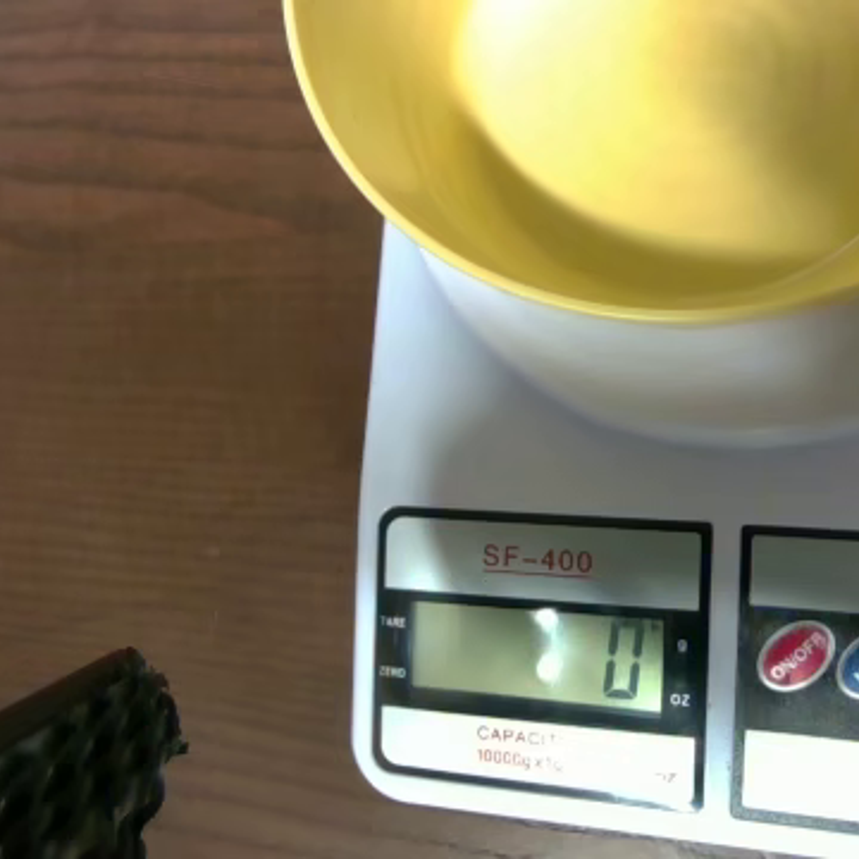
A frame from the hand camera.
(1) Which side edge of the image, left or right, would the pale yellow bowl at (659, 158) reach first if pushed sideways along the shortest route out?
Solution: right
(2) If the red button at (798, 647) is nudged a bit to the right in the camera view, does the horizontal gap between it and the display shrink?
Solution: no
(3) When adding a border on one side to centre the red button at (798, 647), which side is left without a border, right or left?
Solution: left
